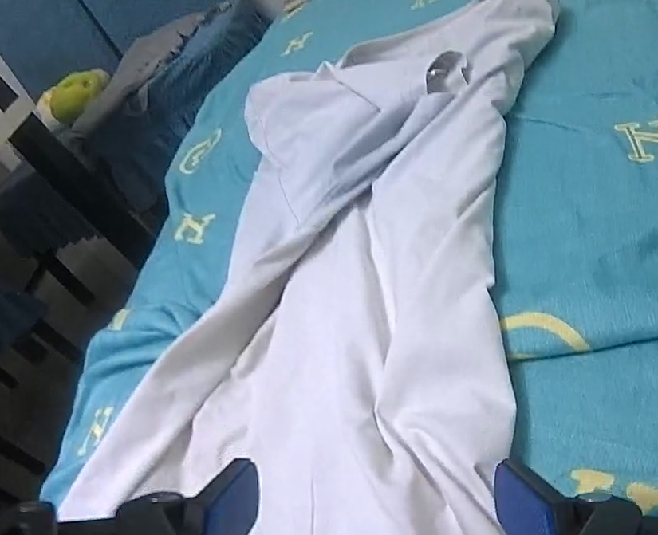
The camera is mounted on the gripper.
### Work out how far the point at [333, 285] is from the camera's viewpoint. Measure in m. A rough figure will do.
Roughly 0.36 m.

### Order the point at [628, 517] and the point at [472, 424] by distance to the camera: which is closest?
The point at [628, 517].

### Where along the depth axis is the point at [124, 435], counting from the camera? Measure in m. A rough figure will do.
Roughly 0.35 m.

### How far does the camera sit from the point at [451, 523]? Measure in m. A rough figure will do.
Roughly 0.22 m.

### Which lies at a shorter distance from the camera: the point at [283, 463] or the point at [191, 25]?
The point at [283, 463].

